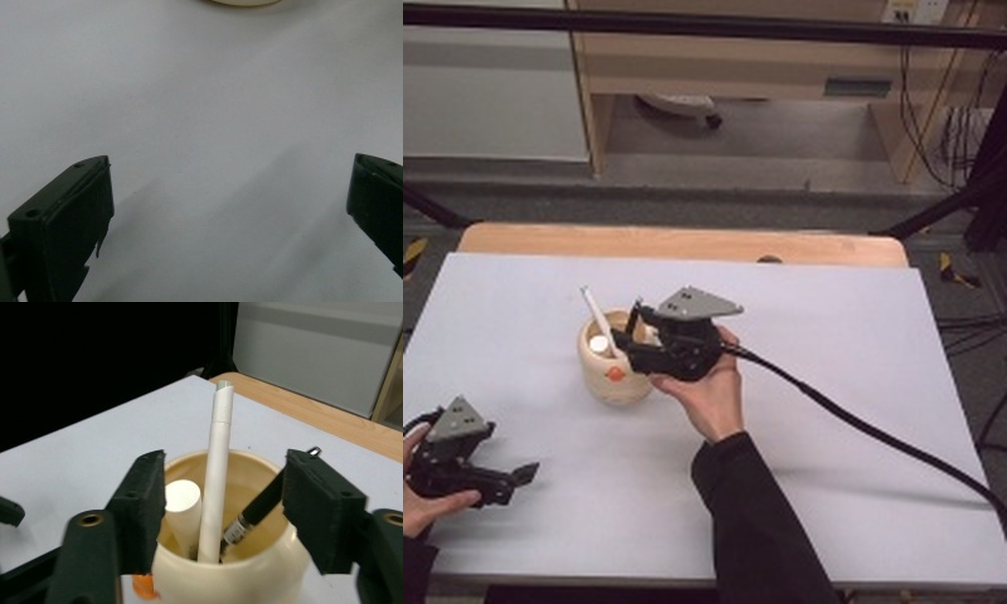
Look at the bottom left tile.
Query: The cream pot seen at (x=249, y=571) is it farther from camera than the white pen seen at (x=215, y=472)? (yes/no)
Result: No
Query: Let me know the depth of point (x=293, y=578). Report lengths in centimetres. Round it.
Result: 12 centimetres
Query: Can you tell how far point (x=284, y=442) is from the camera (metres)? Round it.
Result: 0.34 metres
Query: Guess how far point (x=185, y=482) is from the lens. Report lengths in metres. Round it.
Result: 0.17 metres
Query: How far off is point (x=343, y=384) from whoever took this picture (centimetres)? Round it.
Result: 134 centimetres
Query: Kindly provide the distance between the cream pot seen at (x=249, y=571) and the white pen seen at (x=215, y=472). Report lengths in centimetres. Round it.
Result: 6 centimetres
